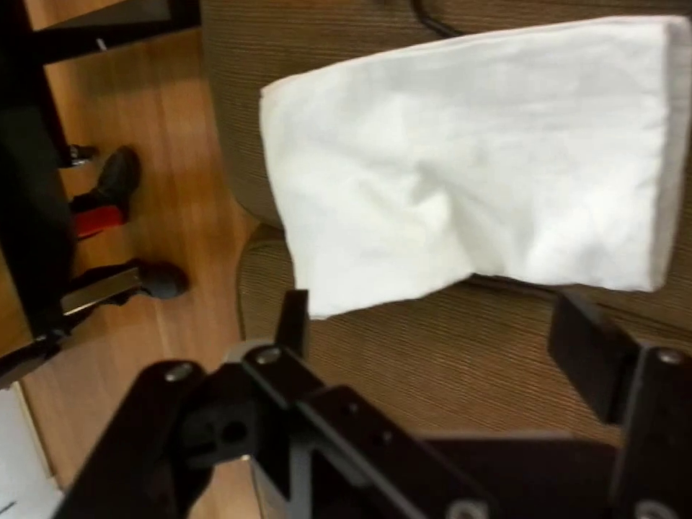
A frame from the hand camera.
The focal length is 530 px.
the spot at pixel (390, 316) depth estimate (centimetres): 47.5
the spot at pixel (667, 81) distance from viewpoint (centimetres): 26.8
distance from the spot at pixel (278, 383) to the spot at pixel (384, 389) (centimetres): 41.3
